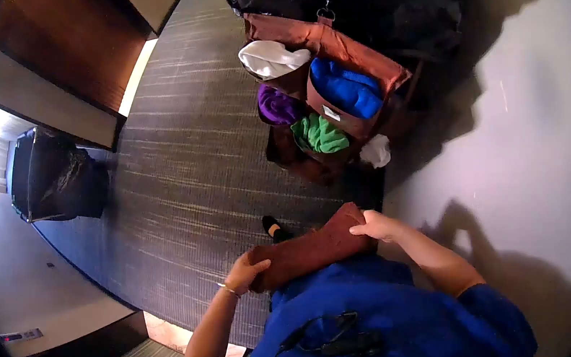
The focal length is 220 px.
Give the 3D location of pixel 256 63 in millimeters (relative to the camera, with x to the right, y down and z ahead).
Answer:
(-63, -245, 428)

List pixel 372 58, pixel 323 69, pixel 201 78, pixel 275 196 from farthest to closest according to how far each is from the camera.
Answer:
pixel 201 78 → pixel 275 196 → pixel 323 69 → pixel 372 58

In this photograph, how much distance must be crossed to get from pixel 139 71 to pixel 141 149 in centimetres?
76.5

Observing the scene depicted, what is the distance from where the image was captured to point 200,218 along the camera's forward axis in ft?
4.31

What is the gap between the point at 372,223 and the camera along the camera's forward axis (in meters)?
0.44

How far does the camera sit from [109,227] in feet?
4.28

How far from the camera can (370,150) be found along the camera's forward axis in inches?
29.61

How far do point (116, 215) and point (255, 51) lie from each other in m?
1.61

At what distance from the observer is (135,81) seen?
1.49 metres

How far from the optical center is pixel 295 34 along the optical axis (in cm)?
38.7

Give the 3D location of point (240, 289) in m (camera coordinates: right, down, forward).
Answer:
(-0.092, 0.227, 0.405)

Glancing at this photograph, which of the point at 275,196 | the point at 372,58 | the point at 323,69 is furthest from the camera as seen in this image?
the point at 275,196

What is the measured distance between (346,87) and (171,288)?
1.62m

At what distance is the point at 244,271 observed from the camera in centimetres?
43.3

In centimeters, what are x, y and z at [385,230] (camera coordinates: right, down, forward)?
(20.4, 10.8, 41.4)

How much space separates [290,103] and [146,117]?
1408 mm

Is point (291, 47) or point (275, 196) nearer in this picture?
point (291, 47)

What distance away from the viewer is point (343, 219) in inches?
19.35

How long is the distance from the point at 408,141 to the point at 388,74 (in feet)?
1.32

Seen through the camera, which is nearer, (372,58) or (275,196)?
(372,58)

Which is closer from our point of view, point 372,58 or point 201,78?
point 372,58

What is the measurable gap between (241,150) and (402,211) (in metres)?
0.98

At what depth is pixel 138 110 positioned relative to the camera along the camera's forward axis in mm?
1450
